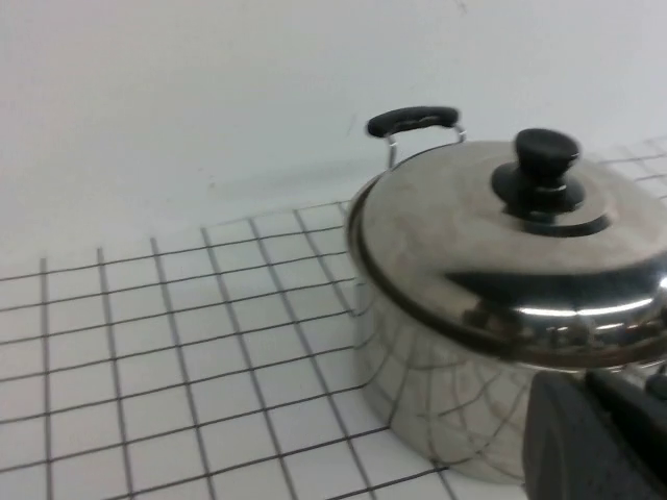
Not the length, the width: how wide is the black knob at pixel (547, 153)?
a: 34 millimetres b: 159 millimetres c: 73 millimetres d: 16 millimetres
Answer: a
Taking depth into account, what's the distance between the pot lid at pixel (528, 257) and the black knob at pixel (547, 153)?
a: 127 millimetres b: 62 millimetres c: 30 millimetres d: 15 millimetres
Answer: b
